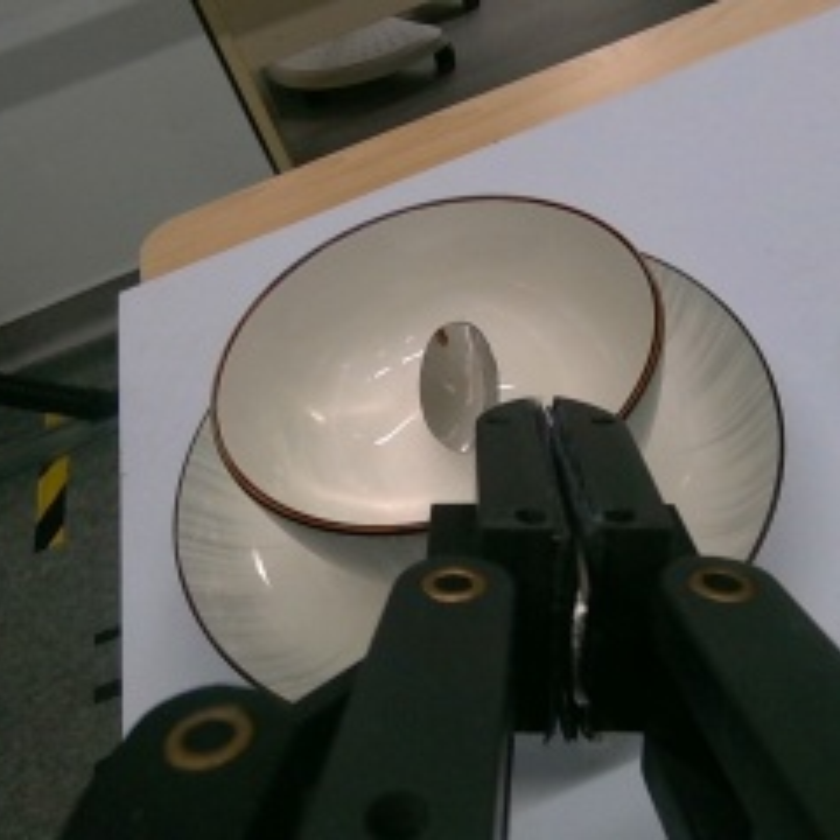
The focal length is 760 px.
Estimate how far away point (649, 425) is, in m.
0.177
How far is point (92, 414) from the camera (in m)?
1.173
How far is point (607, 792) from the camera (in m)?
0.179
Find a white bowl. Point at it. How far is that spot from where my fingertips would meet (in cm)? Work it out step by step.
Where the fingertips would meet: pixel (531, 470), depth ≈ 11.4 cm
White bowl: pixel (505, 264), depth ≈ 22.2 cm
Forward = object depth − fingertip depth = 22.2 − 11.4 = 10.8 cm
Right of the fingertips ≈ 0.2 cm
Down from the fingertips ≈ -5.3 cm
Distance = √(forward² + right² + down²) = √(10.8² + 0.2² + (-5.3)²) = 12.0 cm
